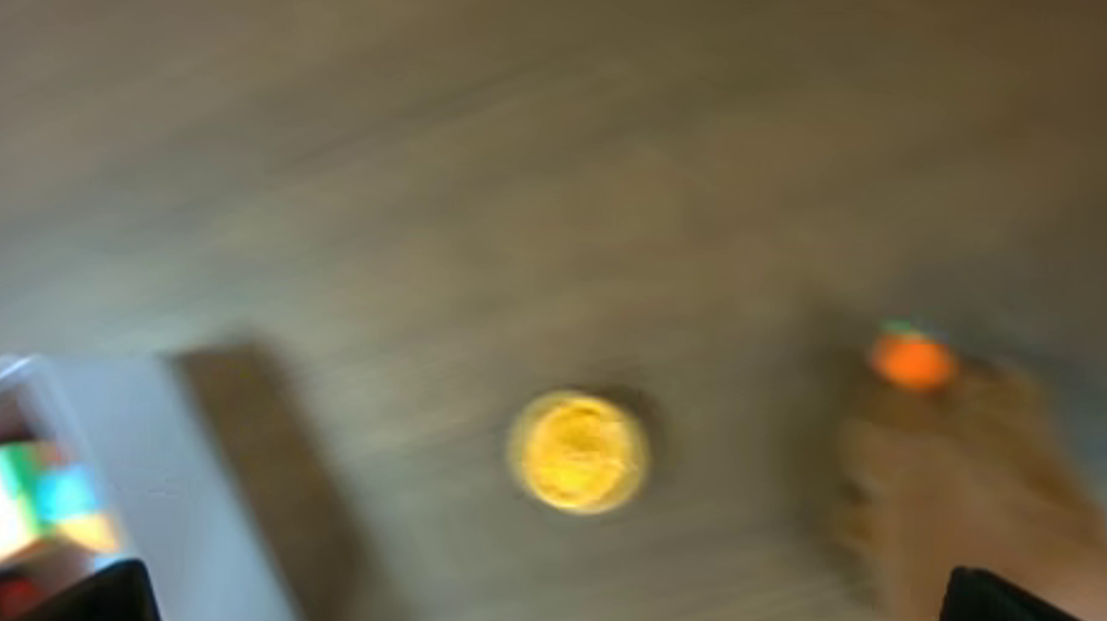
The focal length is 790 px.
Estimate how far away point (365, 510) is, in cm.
38.9
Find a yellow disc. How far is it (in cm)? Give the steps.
Location: (578, 449)
Edge pixels: (566, 511), (589, 396)
Size in pixels = √((589 - 566)² + (511 - 396)²) = 117 px
Actual size ≈ 5.1 cm
Distance from the camera = focal length × actual size / size in pixels = 790 × 5.1 / 117 = 34.4 cm
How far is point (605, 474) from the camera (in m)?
0.34
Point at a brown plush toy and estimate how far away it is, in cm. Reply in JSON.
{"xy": [967, 498], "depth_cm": 27.2}
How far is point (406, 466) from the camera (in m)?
0.39
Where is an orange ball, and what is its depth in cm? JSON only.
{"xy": [914, 362], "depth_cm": 30.5}
